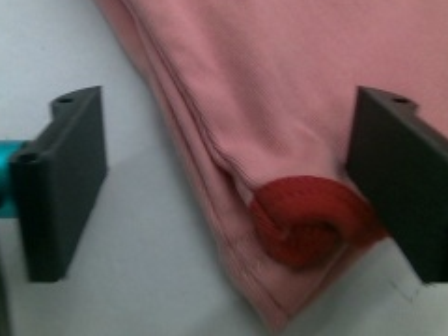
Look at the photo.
From this vantage point, how far off is the dark red rolled hem?
Answer:
~80 mm
Is the dark red rolled hem small enough across to fit a 10 mm opening? Write 1 for yes and 0 for no.
Answer:
0
